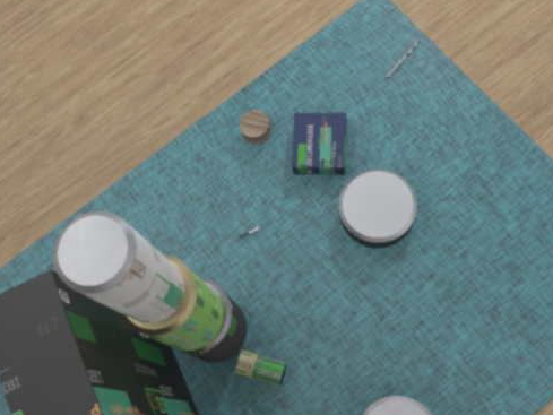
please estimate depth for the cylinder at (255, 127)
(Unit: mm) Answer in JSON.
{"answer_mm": 818}

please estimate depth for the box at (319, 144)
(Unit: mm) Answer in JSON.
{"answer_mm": 800}

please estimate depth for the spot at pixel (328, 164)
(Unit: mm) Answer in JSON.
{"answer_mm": 791}

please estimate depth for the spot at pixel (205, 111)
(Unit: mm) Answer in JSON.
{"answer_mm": 1692}

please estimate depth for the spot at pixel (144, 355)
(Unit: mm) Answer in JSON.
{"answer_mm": 633}

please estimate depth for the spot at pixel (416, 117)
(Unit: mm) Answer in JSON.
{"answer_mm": 823}

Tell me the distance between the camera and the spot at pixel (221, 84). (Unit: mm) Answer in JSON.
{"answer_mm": 1710}

